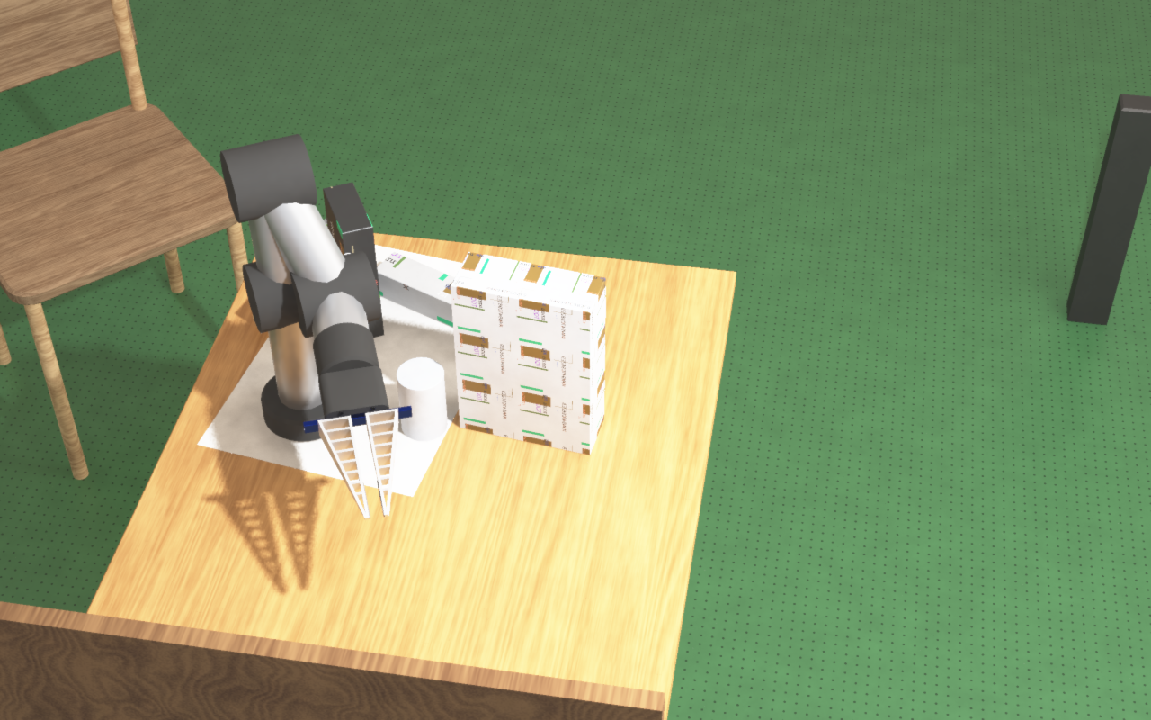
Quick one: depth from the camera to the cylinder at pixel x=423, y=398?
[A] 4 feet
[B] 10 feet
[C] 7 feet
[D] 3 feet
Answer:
[C]
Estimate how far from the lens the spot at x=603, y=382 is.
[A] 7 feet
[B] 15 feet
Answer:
[A]
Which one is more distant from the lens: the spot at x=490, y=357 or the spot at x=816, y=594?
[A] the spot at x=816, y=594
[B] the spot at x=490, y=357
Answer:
[A]
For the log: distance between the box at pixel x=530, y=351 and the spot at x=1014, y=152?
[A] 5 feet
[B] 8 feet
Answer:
[B]
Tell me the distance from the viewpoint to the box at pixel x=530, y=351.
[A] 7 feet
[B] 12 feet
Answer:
[A]
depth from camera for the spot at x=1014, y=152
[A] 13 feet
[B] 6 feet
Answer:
[A]
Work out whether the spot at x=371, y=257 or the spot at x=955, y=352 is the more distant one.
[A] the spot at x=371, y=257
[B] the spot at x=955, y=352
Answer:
[B]
